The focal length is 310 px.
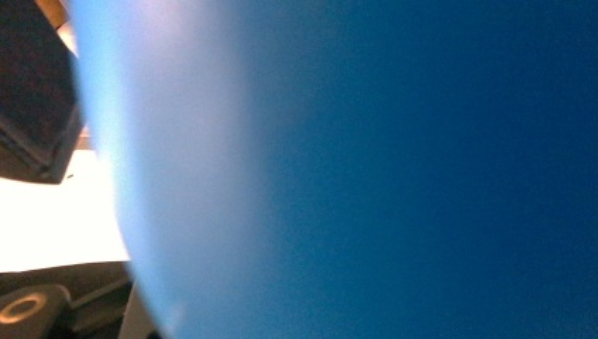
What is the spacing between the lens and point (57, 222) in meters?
0.867

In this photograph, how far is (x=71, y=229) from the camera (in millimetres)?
858
